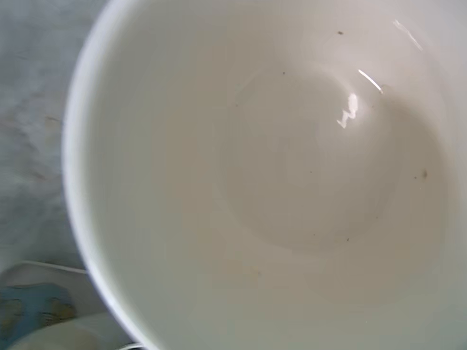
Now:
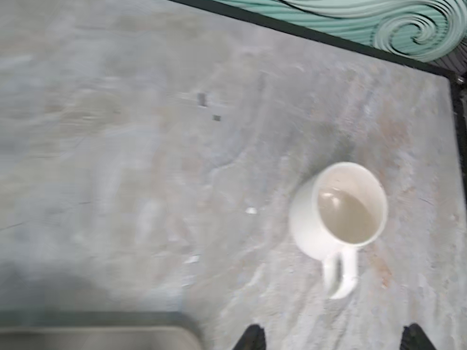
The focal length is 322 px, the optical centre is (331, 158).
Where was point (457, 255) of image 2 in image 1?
out of view
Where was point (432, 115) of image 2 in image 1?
out of view
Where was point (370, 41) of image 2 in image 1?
out of view
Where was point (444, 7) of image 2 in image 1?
out of view
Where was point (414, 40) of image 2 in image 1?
out of view
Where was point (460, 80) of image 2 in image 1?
out of view
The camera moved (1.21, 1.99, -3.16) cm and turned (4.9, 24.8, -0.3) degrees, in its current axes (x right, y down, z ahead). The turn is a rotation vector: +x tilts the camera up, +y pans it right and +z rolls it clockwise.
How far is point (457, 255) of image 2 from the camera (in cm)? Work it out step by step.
Match in image 1: out of view, so can't triangulate
Depth ~ 45.2 cm
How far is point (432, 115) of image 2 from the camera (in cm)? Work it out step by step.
Match in image 1: out of view, so can't triangulate
Depth ~ 52.6 cm
